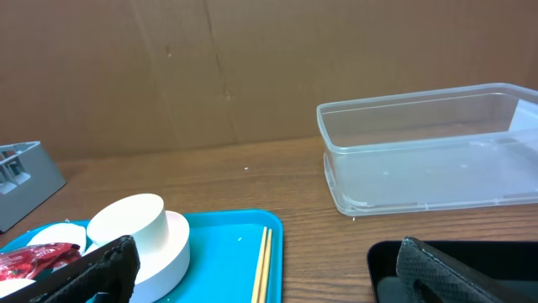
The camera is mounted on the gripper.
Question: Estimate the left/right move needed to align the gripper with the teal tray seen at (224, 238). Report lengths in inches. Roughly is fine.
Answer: 2 in to the left

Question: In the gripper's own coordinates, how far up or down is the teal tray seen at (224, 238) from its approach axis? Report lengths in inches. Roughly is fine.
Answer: 7 in down

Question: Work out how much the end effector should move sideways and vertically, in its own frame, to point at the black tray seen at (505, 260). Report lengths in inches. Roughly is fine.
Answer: 9 in to the right and 5 in down

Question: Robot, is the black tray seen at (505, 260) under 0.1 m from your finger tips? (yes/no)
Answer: No

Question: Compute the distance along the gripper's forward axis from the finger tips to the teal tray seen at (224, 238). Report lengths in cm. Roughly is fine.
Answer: ~21 cm

